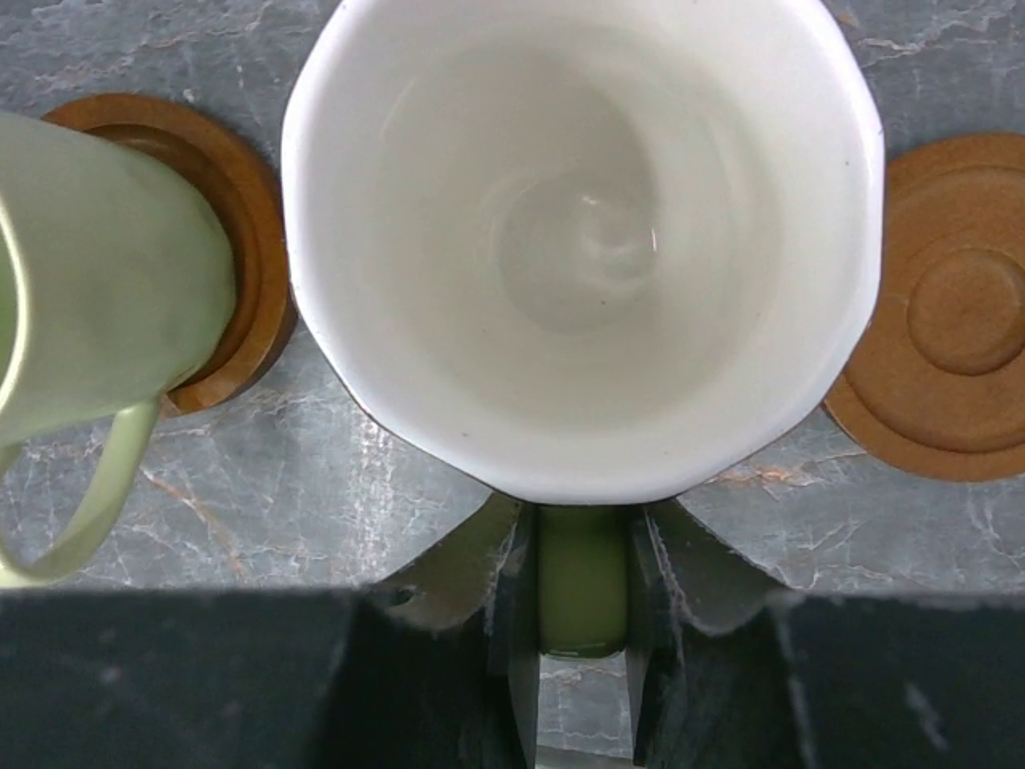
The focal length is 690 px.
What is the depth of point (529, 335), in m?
0.122
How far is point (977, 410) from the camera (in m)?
0.223
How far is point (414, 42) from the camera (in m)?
0.094
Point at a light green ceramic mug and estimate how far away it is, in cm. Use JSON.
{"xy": [74, 257], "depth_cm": 16.0}
